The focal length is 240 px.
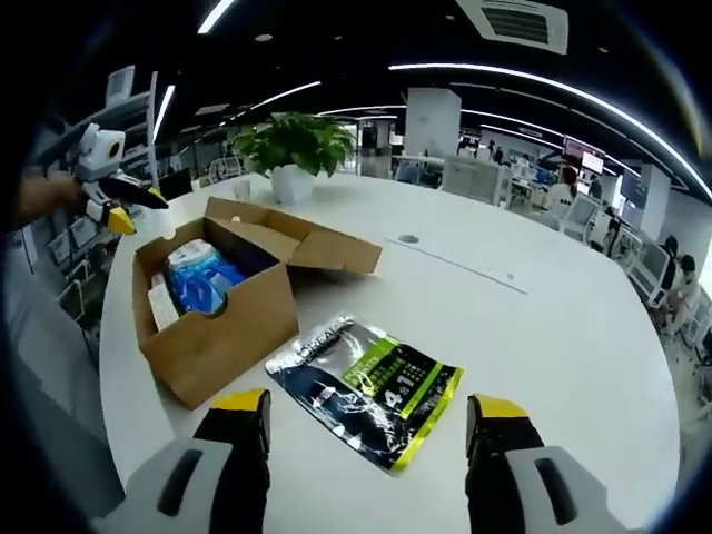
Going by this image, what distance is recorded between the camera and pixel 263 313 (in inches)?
7.92

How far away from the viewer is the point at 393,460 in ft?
0.468

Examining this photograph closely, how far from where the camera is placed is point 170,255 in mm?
282

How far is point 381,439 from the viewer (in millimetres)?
157

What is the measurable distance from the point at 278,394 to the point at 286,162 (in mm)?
634

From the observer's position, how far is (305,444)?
15.2 cm

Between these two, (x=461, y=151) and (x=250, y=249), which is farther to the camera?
(x=461, y=151)

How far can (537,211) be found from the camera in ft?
6.572

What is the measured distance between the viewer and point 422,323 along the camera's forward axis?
0.275 metres

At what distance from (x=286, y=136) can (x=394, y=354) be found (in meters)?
0.645

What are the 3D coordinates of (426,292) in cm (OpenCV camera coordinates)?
(8.4, 1.0, 32.6)

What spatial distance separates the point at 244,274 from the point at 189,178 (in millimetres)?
2730

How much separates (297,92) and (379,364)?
6717mm

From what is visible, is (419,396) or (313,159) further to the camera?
(313,159)

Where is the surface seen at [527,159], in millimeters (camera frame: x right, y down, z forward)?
(4222, -3313, 4458)

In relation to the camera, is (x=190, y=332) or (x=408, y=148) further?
(x=408, y=148)

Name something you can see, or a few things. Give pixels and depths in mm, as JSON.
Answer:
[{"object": "open cardboard shoe box", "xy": [217, 334], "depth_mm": 165}, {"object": "potted green plant", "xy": [292, 150], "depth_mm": 569}, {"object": "round grommet", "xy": [409, 238], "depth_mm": 474}]

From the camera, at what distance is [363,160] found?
519.1 cm
